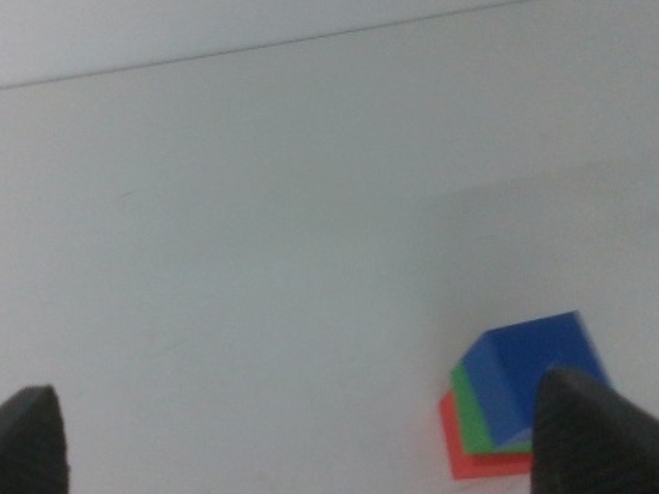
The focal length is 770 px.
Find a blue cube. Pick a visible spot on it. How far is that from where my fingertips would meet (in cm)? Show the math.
Where the fingertips would meet: at (305, 439), depth ≈ 11.9 cm
Blue cube: at (521, 350), depth ≈ 38.6 cm
Forward = object depth − fingertip depth = 38.6 − 11.9 = 26.7 cm
Right of the fingertips ≈ 11.7 cm
Down from the fingertips ≈ 2.4 cm
Total distance = √(forward² + right² + down²) = √(26.7² + 11.7² + 2.4²) = 29.2 cm
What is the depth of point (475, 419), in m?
0.422
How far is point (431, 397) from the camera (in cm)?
52.3
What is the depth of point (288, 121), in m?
0.630
